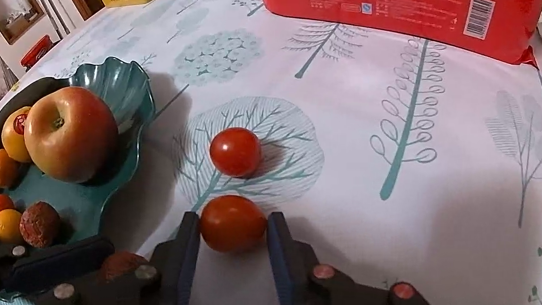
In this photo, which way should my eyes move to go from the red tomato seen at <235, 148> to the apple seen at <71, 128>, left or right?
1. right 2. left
2.
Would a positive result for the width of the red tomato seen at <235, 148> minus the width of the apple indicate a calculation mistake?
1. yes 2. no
1.
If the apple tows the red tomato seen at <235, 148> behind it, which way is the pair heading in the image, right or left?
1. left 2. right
1.
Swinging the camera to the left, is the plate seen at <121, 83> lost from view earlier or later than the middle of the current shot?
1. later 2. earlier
1.
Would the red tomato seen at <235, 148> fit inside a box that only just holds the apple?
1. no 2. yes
2.
